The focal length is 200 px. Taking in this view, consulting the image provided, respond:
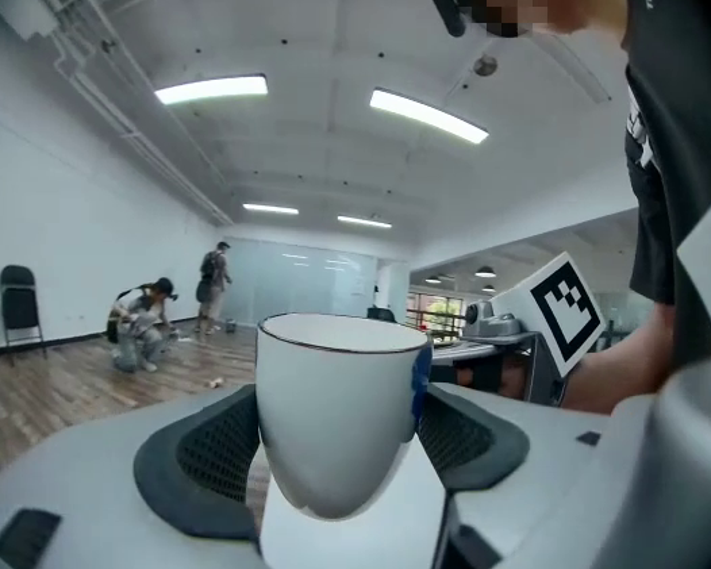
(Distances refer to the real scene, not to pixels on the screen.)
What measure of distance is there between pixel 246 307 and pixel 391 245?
170.34 inches

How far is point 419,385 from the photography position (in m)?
0.063

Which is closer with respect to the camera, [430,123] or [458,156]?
[430,123]

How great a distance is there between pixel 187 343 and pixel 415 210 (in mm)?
5835

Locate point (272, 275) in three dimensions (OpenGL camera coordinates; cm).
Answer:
(-218.5, 25.3, -509.1)

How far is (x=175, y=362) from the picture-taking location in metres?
1.873

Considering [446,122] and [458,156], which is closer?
[446,122]

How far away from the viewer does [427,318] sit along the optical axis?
547.8 centimetres

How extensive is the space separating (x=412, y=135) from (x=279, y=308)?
4.780m

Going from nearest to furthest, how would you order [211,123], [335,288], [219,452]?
[219,452] → [211,123] → [335,288]

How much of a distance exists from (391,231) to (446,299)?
8.444 ft

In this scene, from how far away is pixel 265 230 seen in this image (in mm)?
5153

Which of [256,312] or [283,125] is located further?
[256,312]

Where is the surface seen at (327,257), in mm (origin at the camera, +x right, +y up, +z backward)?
(-745, 735, -5425)

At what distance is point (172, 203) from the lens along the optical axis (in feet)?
9.666

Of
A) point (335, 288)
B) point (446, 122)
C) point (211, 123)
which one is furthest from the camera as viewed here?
point (335, 288)

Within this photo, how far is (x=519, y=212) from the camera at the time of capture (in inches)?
95.16

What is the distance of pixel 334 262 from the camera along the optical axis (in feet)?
17.874

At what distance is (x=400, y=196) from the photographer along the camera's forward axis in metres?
4.737

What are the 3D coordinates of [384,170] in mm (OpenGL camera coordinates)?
(617, 2342, -3877)

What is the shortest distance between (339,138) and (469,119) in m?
2.078

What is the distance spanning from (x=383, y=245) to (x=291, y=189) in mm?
2870

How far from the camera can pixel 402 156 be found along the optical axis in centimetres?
336.1
